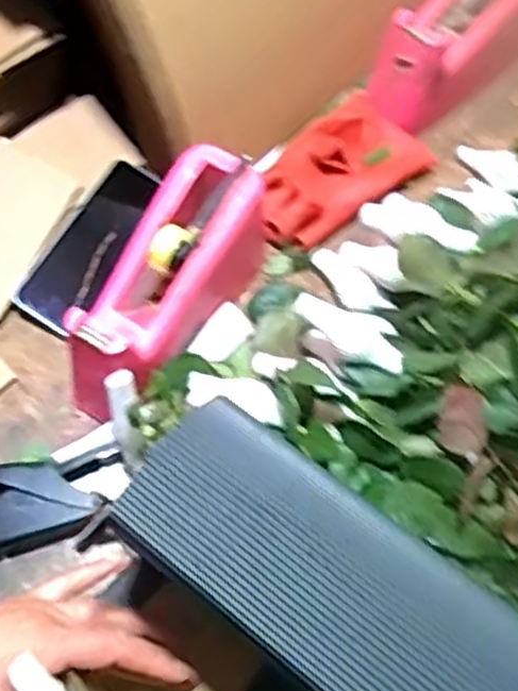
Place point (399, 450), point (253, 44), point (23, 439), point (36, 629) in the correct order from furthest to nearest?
point (253, 44), point (23, 439), point (399, 450), point (36, 629)

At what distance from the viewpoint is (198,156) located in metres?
0.594

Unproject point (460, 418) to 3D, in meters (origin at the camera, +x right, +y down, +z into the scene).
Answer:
(0.123, 0.045, 0.513)

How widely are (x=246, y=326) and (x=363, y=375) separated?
0.108 metres

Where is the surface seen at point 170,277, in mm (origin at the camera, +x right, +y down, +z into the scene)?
(-66, -50, 587)

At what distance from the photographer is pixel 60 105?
0.686 metres

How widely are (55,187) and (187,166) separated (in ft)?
0.448

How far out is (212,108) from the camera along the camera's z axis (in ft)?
2.260

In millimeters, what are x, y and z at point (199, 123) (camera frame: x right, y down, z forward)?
(-52, -189, 685)

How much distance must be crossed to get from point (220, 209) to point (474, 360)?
0.213m

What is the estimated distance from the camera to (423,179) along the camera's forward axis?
70.5cm

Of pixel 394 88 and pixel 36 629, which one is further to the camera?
pixel 394 88

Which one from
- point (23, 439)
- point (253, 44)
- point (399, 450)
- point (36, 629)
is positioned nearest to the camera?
point (36, 629)

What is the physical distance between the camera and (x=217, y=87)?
67.9cm

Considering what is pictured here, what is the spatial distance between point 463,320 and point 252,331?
159 millimetres

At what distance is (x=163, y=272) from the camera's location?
0.586 m

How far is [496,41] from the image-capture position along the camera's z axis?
2.369 ft

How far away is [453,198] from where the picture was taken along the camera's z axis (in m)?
0.645

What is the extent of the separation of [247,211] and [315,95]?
214 mm

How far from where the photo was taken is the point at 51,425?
614 millimetres

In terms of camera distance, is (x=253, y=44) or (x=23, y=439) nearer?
(x=23, y=439)

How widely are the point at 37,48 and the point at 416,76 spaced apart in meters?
0.310

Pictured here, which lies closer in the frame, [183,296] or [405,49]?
[183,296]
